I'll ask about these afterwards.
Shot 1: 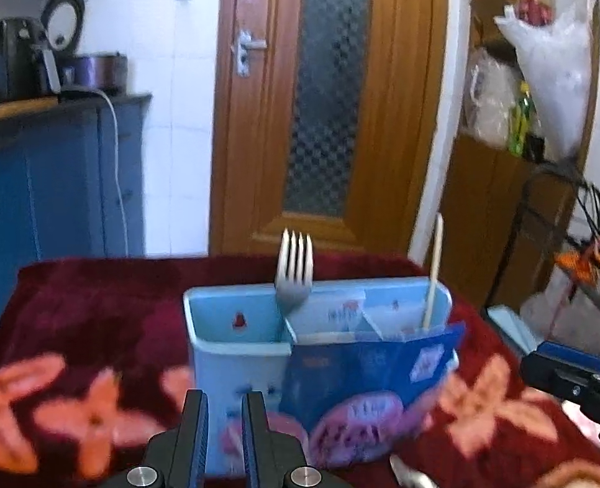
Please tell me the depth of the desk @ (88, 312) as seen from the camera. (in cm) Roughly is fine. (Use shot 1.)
35 cm
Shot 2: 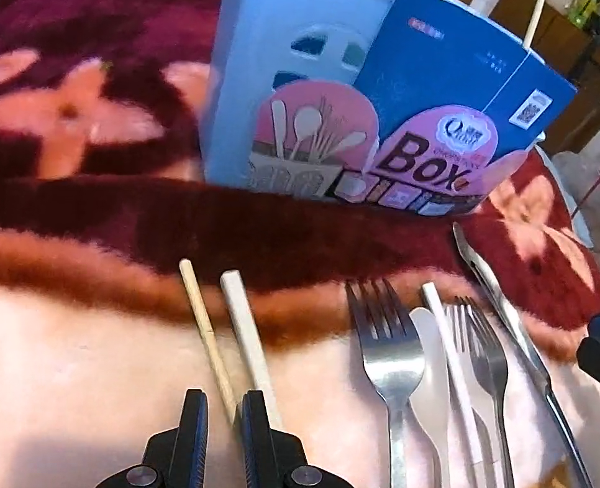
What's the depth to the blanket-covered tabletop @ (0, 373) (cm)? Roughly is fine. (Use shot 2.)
10 cm
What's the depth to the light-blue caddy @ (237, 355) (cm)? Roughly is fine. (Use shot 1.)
19 cm
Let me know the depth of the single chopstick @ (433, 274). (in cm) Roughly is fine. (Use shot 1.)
29 cm
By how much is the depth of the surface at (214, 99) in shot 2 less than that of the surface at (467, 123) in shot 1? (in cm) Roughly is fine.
108 cm
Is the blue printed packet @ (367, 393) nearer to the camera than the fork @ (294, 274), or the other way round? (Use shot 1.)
The blue printed packet
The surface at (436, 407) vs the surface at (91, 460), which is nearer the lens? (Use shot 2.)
The surface at (91, 460)
